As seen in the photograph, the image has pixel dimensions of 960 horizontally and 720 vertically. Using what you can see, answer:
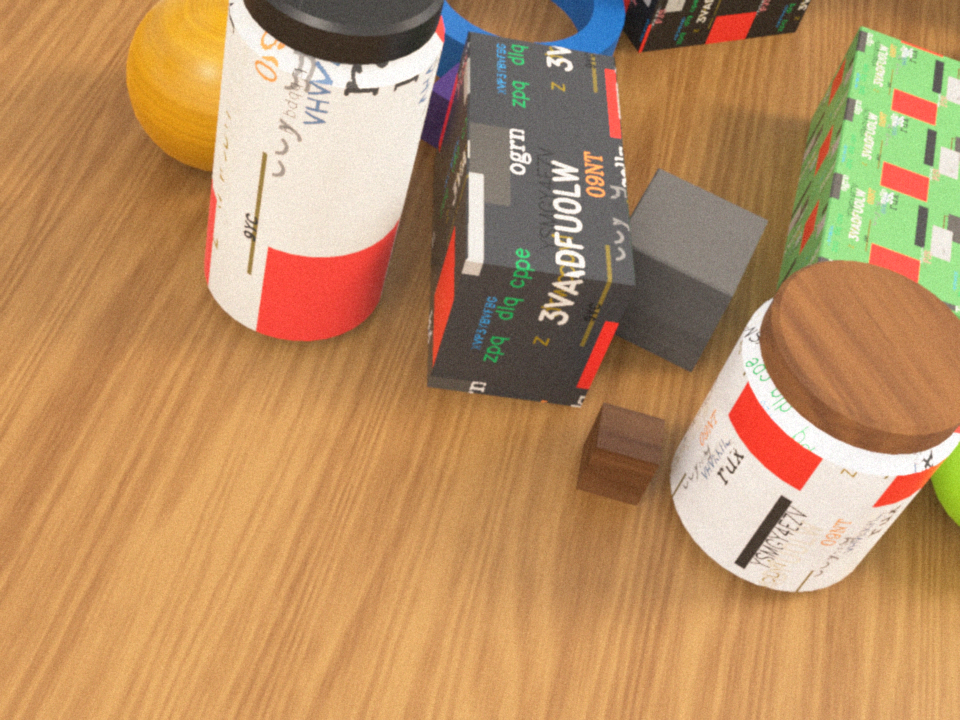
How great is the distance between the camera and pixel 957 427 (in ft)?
1.467

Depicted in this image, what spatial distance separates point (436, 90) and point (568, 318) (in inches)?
5.78

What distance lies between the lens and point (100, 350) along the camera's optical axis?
0.511 meters

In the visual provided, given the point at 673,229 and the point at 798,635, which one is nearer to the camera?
the point at 798,635

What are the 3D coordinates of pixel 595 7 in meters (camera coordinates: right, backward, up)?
(0.054, -0.663, 0.166)

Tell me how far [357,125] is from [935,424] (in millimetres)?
203

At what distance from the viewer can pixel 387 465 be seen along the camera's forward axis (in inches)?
19.94

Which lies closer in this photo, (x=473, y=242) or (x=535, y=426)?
(x=473, y=242)

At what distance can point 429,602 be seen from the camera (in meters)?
0.476

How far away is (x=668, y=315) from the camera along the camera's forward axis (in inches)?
21.62

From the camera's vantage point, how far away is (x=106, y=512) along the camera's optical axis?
0.471 m

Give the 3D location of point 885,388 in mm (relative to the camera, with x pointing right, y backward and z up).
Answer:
(127, -441, -9)

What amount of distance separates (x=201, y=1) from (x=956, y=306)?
1.017 feet

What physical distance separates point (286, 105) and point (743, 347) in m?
0.168

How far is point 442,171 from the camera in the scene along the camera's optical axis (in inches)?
22.59

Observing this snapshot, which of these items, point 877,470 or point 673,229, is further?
point 673,229

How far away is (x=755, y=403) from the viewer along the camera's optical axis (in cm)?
45.6

